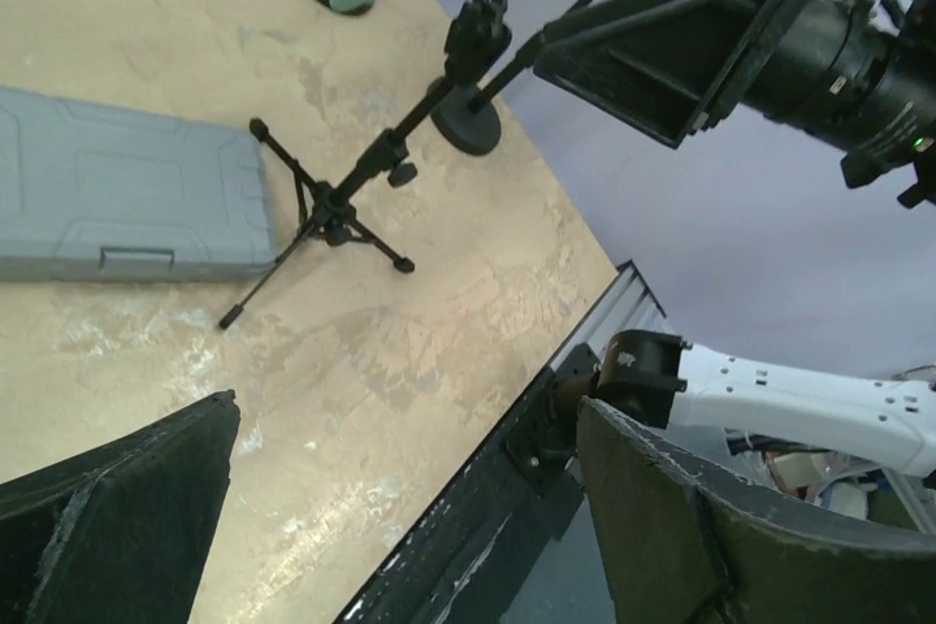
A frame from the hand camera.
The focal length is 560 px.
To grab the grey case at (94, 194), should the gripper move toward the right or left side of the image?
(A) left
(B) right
(A)

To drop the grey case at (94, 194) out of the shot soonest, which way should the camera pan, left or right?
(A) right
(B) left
(A)

